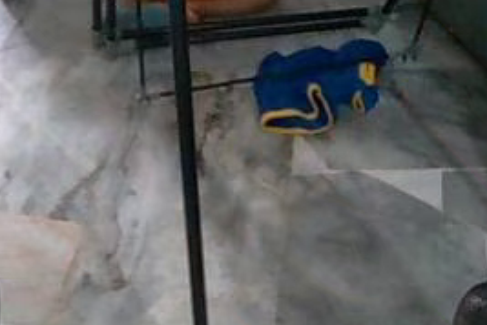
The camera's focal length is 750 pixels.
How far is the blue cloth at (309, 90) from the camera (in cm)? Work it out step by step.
Physical size ≈ 21.4 cm
Opposite edges: (255, 99), (376, 81)
Size in pixels = √((376 − 255)² + (99 − 81)²) = 122 px
Distance = focal length × physical size / size in pixels = 750 × 21.4 / 122 = 131.6 cm
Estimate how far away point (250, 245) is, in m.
1.09
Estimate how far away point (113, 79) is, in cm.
135.5
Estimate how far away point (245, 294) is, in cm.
102.5
